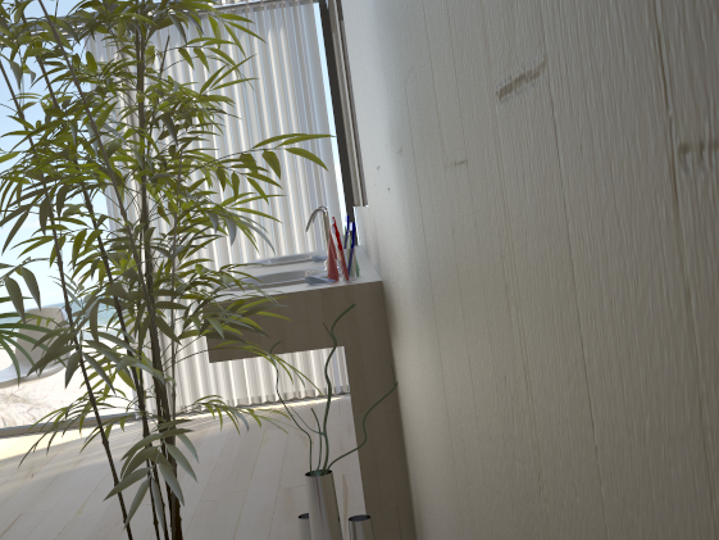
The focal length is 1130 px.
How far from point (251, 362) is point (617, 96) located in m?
5.45

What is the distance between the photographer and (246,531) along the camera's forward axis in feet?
12.1

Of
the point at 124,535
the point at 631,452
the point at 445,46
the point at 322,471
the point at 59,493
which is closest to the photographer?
the point at 631,452

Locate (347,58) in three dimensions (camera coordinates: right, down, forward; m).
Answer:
(-0.04, -0.72, 3.85)

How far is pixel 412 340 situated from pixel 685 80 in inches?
69.7

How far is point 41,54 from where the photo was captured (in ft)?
6.68

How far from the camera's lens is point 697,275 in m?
0.37

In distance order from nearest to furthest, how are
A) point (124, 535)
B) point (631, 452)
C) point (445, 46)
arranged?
point (631, 452)
point (445, 46)
point (124, 535)

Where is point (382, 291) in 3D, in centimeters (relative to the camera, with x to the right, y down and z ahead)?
(7, 6, 331)

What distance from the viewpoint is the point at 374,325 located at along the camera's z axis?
10.9 ft

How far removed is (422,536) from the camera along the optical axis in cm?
286

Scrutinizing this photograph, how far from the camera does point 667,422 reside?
17.1 inches

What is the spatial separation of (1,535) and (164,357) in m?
1.91

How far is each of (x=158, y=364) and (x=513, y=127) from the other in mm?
1695

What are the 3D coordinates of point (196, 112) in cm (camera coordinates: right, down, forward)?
(-33, -32, 225)

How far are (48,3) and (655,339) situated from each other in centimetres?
1641

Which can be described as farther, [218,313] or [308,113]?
[308,113]

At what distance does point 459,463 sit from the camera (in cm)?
141

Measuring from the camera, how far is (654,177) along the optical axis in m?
0.40

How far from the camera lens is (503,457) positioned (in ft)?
3.14

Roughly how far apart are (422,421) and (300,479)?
87.7 inches

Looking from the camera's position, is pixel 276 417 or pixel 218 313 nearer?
pixel 218 313

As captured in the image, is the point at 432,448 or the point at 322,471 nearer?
the point at 432,448
